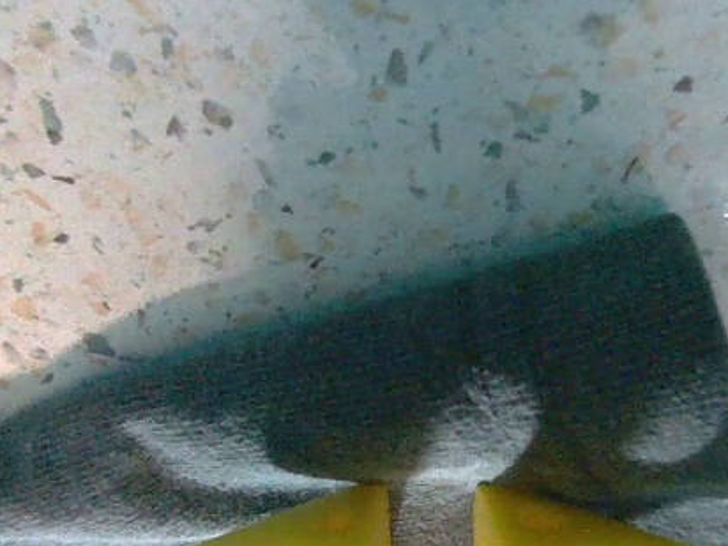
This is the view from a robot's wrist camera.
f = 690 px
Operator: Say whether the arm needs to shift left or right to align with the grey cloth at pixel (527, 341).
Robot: Pretty sure it's right.
